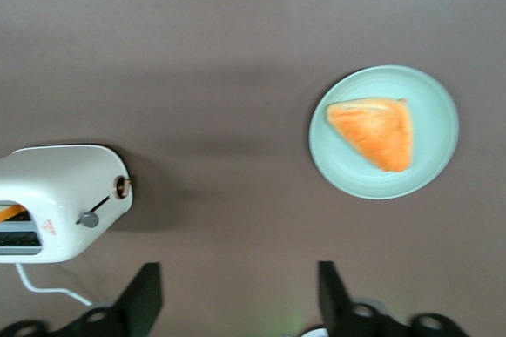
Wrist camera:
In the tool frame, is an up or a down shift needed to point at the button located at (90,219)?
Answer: You'd move down.
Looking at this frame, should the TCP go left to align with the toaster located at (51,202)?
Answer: Yes.
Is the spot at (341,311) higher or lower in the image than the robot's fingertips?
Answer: In the image, the spot at (341,311) appears lower than the robot's fingertips.
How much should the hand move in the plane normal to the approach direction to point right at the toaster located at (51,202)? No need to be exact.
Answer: Shift 0.26 m left and 0.05 m down.
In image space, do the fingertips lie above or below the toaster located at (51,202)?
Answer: In the photo, the fingertips are below the toaster located at (51,202).
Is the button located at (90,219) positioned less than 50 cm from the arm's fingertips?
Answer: Yes.
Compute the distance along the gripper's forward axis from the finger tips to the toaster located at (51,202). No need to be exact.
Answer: It's 0.27 m.
